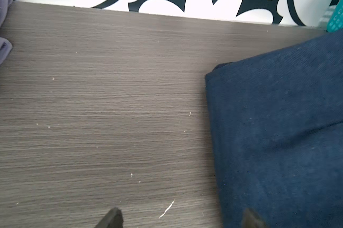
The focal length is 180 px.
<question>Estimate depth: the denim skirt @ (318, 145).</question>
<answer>approx. 17.7 centimeters</answer>
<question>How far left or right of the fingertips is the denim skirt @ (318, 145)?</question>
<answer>14.0 centimeters right</answer>
